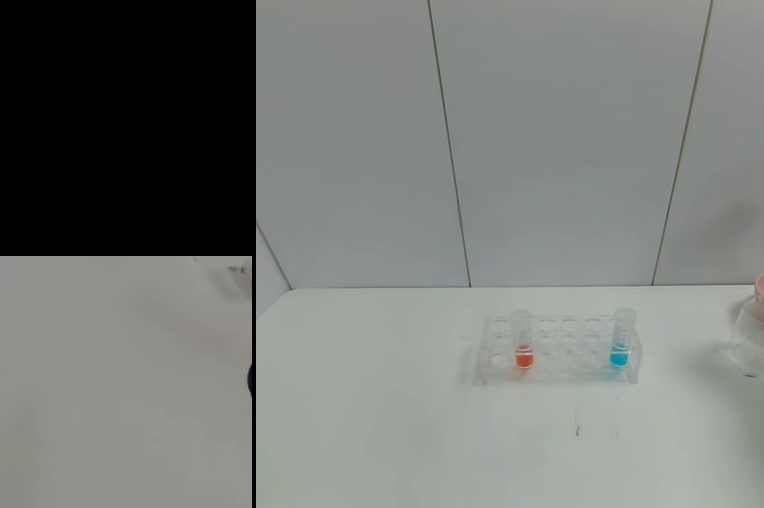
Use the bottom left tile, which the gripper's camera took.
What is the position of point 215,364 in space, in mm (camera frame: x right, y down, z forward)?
(80, -16, 369)

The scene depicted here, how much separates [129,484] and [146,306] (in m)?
0.224

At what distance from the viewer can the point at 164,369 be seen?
1.176 feet

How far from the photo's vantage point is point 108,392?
13.09 inches

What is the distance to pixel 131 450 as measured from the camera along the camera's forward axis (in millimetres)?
290

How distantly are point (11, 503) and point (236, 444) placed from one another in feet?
0.561

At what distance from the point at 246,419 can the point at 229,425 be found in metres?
0.016

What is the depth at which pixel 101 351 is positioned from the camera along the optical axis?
37.1cm

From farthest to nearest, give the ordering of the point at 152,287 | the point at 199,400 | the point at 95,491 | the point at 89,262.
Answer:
the point at 89,262 → the point at 152,287 → the point at 199,400 → the point at 95,491

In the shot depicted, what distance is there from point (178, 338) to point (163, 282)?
0.110 m

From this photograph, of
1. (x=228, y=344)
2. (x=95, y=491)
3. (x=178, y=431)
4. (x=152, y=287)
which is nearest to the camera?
(x=95, y=491)

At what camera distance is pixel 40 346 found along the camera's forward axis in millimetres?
369

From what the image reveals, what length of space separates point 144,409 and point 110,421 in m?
0.030

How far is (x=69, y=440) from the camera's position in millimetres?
291

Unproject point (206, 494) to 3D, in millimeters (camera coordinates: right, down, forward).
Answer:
(53, 76, 270)

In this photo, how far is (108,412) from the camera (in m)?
0.316

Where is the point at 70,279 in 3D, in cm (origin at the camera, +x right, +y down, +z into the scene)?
(-6.9, -12.6, 46.7)

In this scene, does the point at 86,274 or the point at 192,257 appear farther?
the point at 192,257

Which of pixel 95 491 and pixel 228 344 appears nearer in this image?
pixel 95 491

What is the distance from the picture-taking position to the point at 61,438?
29.2 cm

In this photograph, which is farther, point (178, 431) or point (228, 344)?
point (228, 344)

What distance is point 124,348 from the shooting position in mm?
378

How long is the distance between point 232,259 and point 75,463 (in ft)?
1.219
